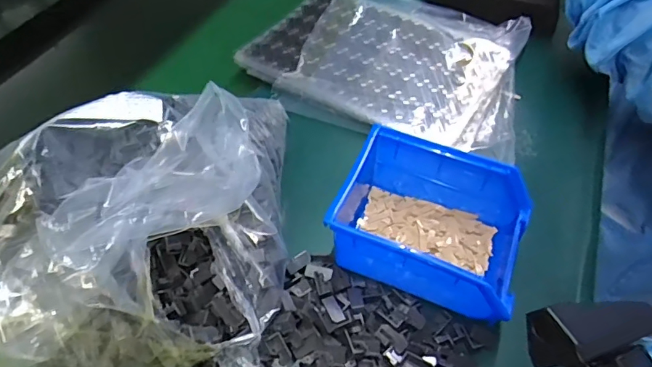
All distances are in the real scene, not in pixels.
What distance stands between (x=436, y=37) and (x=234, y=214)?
1.196ft

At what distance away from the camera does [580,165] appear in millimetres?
453

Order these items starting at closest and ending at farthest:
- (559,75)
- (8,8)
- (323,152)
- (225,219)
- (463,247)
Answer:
(225,219) < (463,247) < (323,152) < (559,75) < (8,8)

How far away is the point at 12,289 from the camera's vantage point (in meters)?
0.274

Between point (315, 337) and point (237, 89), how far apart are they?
297 millimetres

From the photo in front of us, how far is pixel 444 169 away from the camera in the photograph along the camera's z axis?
0.388m

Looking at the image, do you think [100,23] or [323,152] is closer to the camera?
[323,152]

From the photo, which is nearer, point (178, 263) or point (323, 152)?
point (178, 263)

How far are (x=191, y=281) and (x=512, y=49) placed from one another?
0.442m

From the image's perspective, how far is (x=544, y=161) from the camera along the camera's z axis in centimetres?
45.5

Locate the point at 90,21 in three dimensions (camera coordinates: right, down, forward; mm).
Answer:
(-309, -212, 627)

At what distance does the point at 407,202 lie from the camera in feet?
1.374

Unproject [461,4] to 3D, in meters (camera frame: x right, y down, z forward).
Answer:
(0.170, -0.224, 0.589)

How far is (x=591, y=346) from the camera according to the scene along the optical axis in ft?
0.758

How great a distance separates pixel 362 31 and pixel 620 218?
0.430 m

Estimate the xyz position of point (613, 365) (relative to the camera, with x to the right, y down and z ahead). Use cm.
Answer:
(14.1, 8.9, 23.1)

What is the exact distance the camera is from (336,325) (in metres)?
0.331

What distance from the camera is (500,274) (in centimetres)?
36.1

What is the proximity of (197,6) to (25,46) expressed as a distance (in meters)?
0.215

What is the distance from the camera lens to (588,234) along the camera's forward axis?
393 mm

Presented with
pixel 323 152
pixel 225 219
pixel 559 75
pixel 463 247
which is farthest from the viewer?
pixel 559 75

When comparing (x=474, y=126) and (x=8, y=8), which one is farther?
(x=8, y=8)

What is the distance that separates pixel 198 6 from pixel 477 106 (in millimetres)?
398
